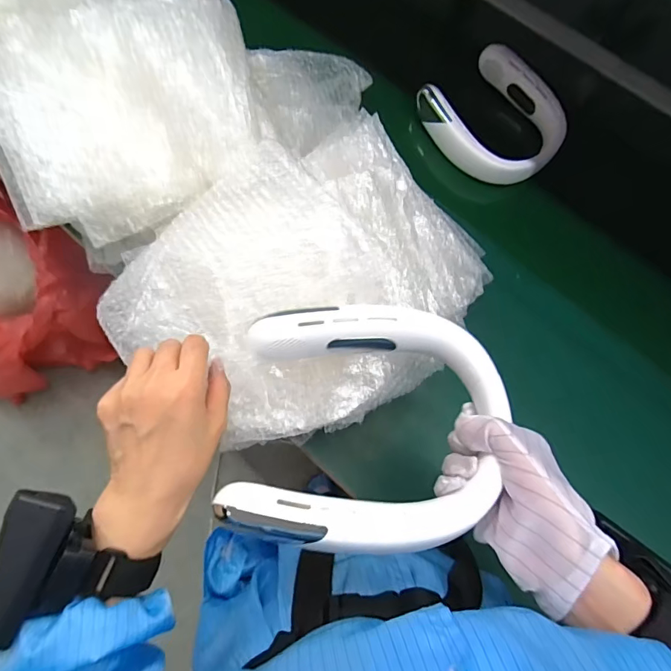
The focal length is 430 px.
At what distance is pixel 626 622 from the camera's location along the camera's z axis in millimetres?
234

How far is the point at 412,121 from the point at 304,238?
1.463ft

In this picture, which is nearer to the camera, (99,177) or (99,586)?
(99,586)

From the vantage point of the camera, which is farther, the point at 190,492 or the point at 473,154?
the point at 473,154

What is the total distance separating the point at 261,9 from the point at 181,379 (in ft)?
3.162

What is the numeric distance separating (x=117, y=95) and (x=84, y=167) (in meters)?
0.090

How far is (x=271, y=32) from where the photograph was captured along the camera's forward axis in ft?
3.089

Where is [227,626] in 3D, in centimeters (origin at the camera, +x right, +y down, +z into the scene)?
(-9.2, 24.9, 36.3)

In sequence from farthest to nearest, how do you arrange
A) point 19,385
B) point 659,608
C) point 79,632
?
1. point 19,385
2. point 659,608
3. point 79,632

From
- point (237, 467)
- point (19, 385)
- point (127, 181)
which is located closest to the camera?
point (127, 181)

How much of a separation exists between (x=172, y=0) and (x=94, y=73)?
11.7 centimetres

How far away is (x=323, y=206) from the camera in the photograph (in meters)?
0.398

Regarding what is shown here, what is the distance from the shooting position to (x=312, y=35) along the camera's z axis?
94.8cm

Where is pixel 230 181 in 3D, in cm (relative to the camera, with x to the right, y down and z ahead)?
(-10.9, -15.9, 43.9)

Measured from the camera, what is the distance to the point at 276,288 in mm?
399

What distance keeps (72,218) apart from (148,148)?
11.7cm

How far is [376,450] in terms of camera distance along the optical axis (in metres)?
0.515

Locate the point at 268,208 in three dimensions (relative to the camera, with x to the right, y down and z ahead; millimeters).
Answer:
(-65, -123, 412)

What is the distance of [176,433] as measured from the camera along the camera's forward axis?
281 mm

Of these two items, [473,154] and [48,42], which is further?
[473,154]

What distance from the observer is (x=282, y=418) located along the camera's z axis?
0.415m

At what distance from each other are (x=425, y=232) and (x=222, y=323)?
234mm

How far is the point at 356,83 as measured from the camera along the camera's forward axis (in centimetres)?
60.1
